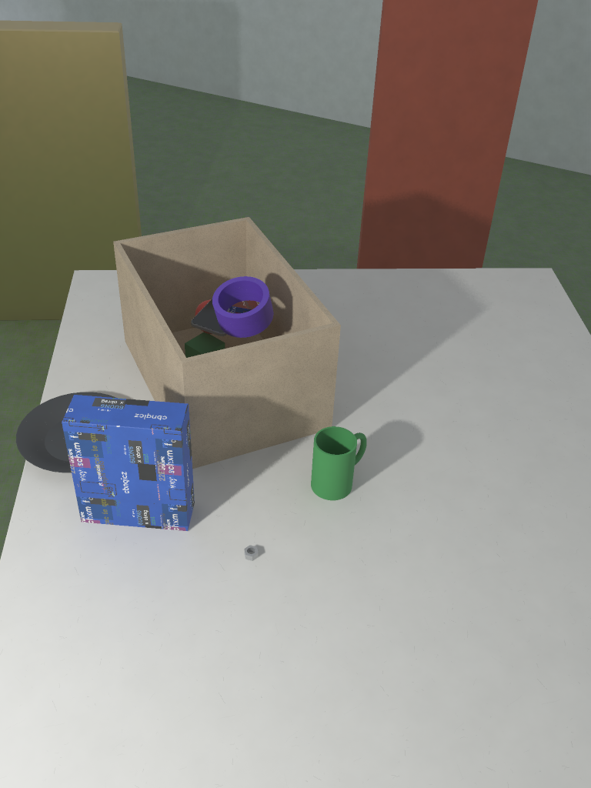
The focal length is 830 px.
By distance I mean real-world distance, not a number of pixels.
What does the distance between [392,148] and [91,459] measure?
1.593 m

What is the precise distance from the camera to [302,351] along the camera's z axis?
50.87 inches

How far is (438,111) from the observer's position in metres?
2.349

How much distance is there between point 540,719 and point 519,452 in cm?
48.9

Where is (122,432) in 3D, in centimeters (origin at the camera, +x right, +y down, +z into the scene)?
(-23.5, 5.3, 112.5)

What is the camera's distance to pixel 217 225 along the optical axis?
60.08 inches

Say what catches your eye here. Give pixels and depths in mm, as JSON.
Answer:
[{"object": "box", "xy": [131, 462], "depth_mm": 1160}]

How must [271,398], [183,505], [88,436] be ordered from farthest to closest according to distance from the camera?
[271,398] > [183,505] > [88,436]

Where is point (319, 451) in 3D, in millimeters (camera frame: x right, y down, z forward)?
(37, 87, 1252)

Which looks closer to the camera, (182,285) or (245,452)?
(245,452)

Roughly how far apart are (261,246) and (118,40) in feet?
4.680

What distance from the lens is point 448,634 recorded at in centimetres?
112.4

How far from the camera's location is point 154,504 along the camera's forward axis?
121.3 centimetres

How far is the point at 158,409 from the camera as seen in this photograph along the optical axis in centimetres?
114.7

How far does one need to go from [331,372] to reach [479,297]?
1.869ft

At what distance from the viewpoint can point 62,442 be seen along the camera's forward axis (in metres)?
1.377

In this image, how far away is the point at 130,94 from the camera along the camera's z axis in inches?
199.36

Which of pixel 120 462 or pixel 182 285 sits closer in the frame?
pixel 120 462
